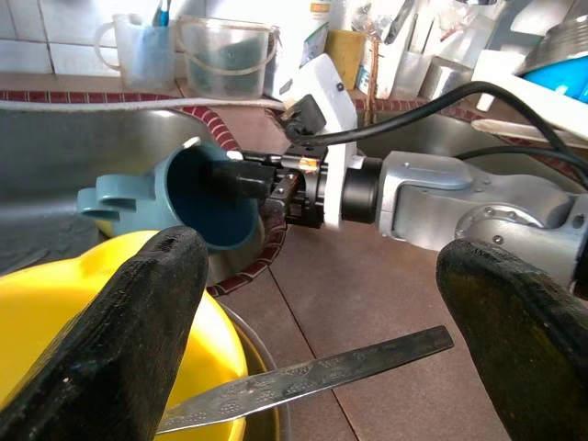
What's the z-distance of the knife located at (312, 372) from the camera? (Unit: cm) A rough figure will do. Around 12 cm
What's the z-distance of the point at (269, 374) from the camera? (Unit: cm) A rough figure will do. Around 13 cm
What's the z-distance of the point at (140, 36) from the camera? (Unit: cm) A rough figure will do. Around 44 cm
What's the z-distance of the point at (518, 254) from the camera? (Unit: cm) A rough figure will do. Around 21 cm
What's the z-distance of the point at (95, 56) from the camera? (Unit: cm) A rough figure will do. Around 48 cm
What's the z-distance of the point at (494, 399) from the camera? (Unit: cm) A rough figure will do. Around 8 cm
